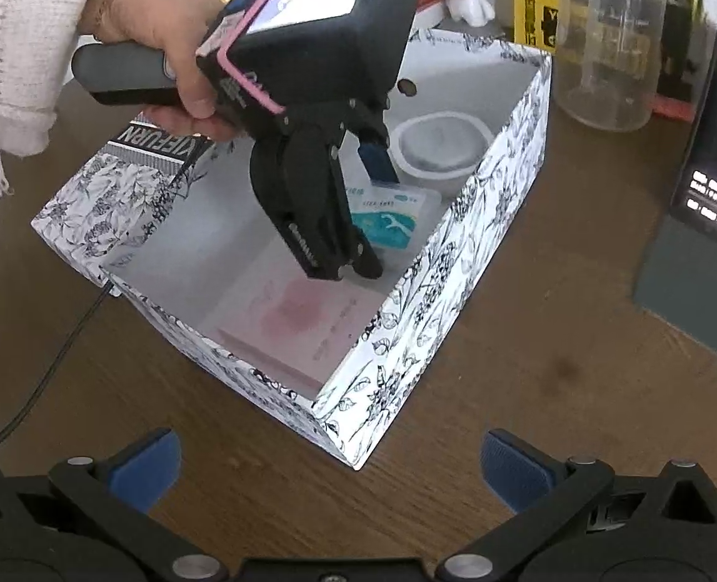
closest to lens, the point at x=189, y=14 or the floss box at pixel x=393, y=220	The point at x=189, y=14.
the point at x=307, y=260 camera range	219 millimeters.
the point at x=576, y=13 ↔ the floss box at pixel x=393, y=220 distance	246 millimeters.
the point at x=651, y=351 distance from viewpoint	244 millimeters.
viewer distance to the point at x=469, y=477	227 millimeters.
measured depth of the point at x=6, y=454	278 millimeters.
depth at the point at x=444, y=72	325 millimeters.
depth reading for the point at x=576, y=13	309 millimeters.
